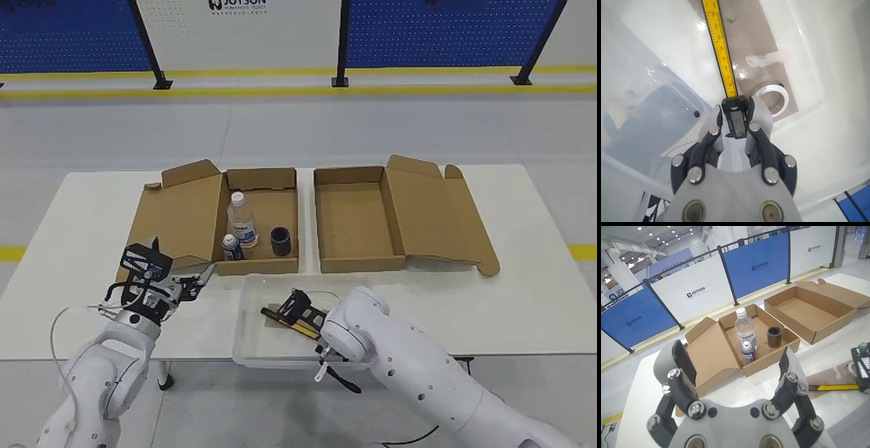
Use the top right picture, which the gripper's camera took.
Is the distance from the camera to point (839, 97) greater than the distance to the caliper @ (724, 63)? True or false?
True
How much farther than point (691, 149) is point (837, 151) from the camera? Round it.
Roughly 6in.
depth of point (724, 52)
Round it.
About 4in from the camera.
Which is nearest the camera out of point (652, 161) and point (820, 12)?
That would be point (820, 12).
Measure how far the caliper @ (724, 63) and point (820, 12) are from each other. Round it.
Straight line: 5in.
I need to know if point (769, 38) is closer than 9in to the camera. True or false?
True
